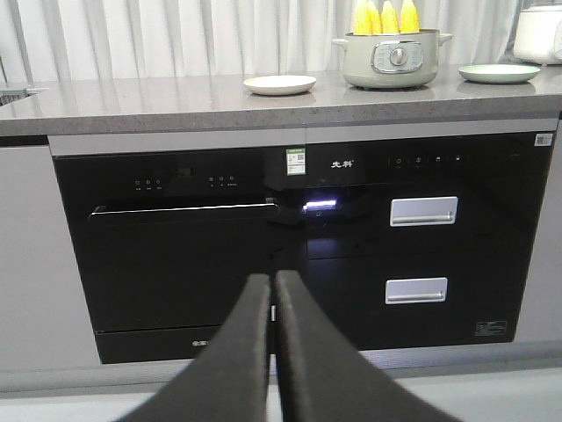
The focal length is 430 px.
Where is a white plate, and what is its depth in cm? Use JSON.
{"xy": [276, 88], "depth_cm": 107.3}
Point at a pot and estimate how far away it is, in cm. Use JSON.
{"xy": [385, 61], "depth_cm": 103.9}
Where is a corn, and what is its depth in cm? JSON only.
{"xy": [410, 18], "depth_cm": 114.3}
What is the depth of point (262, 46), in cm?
150.6
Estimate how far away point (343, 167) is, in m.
1.031
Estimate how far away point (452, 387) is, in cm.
124.5
